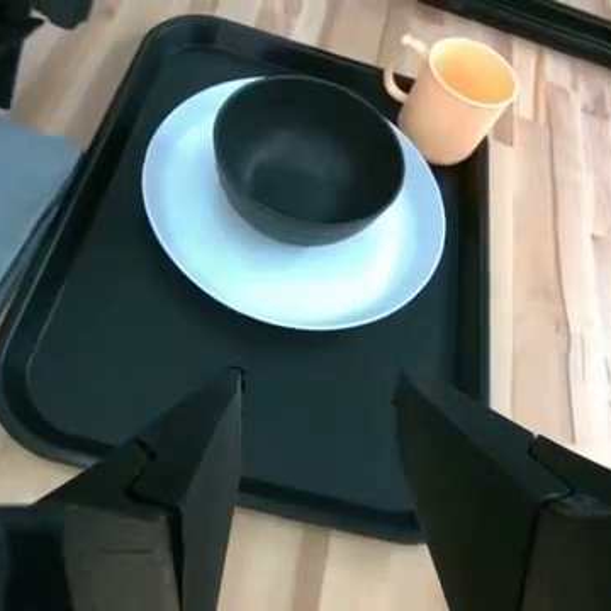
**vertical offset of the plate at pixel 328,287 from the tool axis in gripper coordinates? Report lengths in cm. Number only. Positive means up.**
-9.0

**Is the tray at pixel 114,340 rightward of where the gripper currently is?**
No

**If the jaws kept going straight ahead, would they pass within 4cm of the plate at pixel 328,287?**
No

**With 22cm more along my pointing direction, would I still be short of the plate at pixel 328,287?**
Yes

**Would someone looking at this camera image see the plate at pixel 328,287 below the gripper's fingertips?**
No

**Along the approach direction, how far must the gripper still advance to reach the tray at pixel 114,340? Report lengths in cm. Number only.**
27.1

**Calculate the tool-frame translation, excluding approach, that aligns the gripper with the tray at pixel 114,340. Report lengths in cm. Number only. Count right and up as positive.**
(-13.0, -11.0)

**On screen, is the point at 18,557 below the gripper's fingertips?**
Yes

